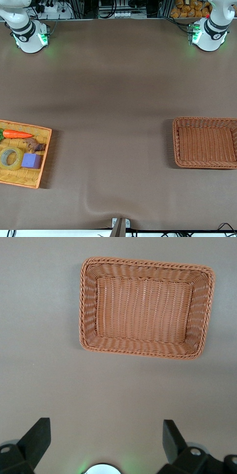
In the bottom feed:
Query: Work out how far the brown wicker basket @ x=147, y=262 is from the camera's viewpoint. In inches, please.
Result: 19.0in
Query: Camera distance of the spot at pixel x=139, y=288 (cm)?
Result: 55.0cm
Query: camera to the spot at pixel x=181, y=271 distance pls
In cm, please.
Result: 49.2cm
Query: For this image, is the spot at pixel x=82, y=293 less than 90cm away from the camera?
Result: Yes
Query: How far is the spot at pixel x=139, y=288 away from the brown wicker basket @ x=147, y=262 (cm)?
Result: 8.1cm
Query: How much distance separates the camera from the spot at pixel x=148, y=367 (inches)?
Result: 23.9in
